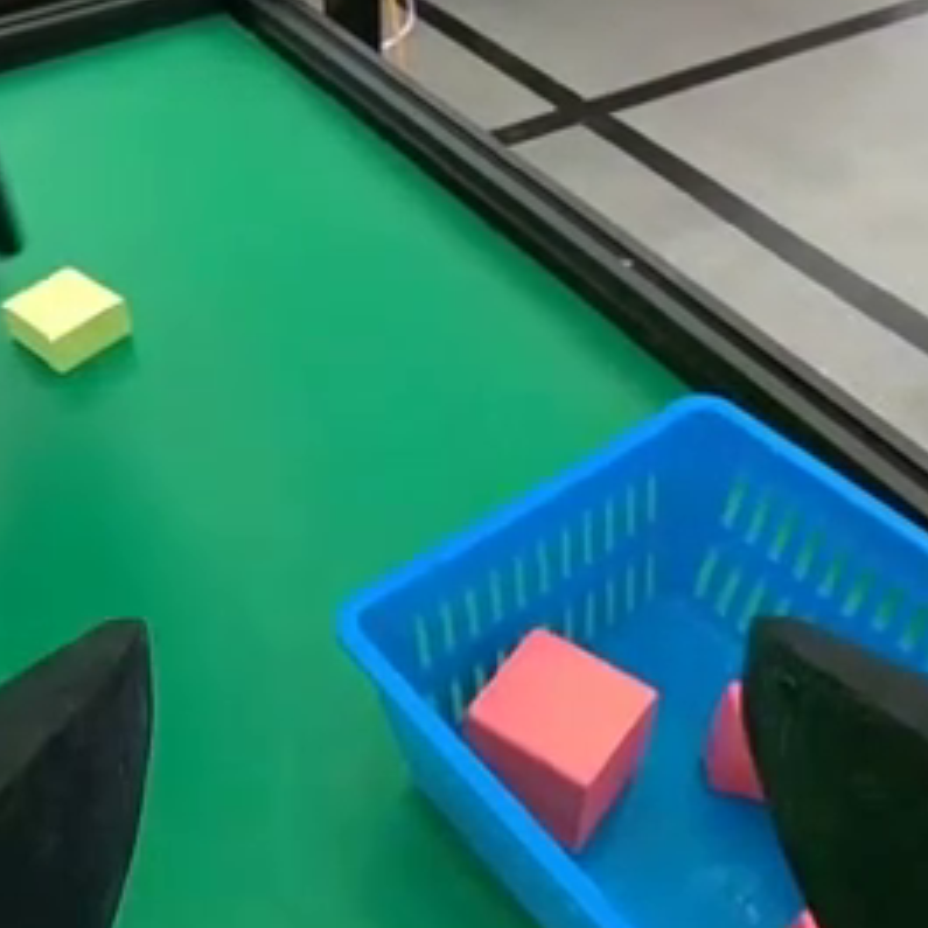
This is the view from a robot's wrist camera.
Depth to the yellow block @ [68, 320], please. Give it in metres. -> around 0.370 m
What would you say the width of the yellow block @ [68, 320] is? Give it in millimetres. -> around 33 mm
